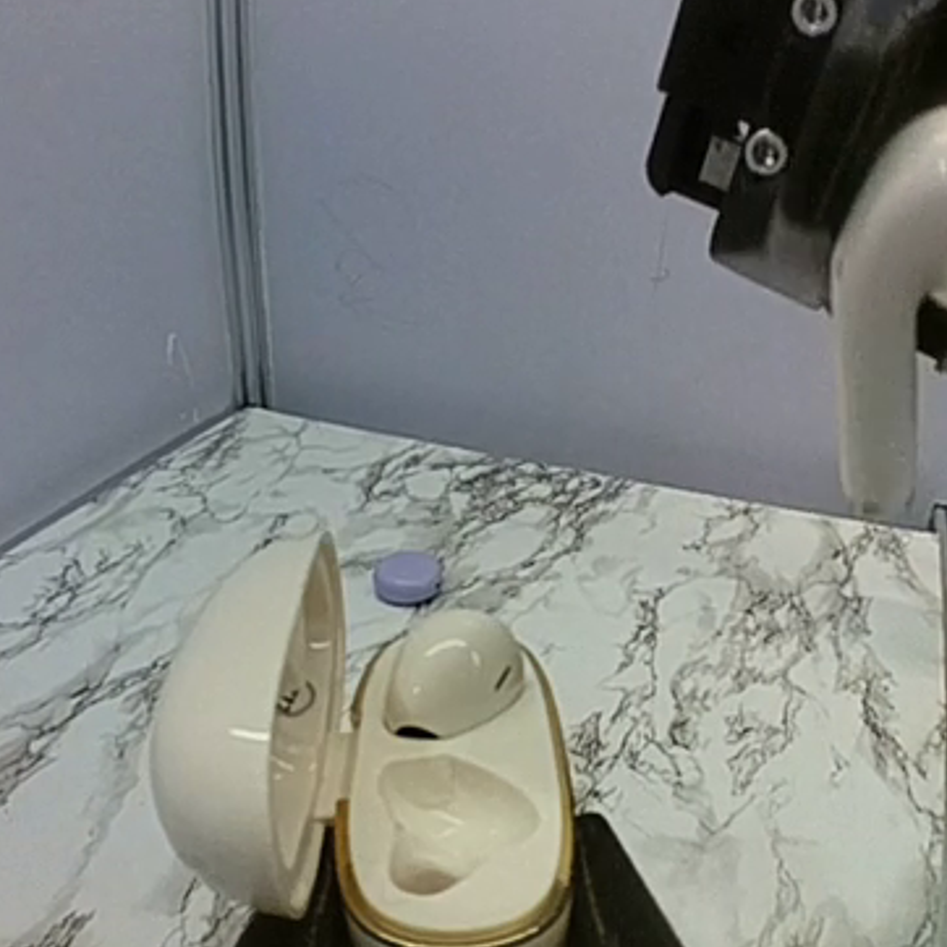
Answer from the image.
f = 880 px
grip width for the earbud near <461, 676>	1.5 centimeters
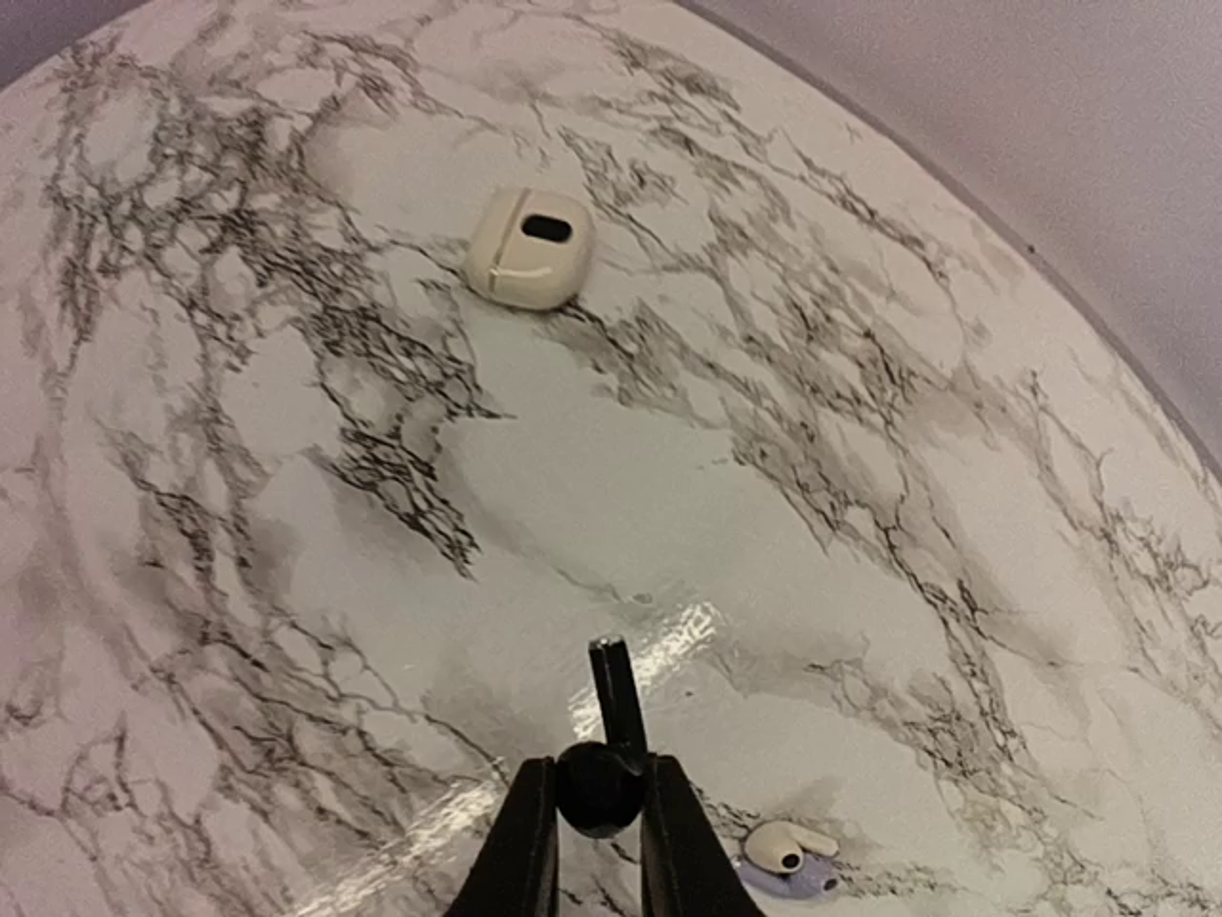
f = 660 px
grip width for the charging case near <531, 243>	4.6 centimeters
